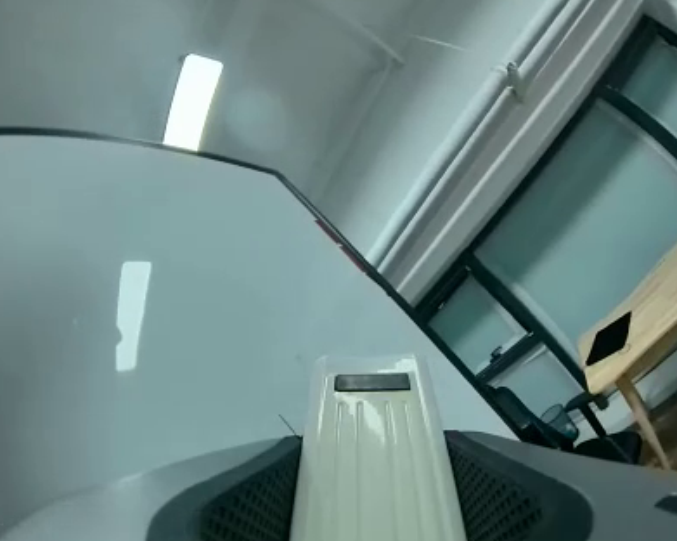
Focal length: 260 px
How far does the camera sit from the spot at 288,375? Measure in cm. Return JSON.
Answer: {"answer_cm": 16.4}
What is the distance between the camera and the thin dark stroke at 284,422? Measure in cm. Return JSON.
Answer: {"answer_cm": 13.5}
From where this photo was taken, how far away is the spot at 203,382? Measure in cm. Return JSON.
Answer: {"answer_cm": 13.1}
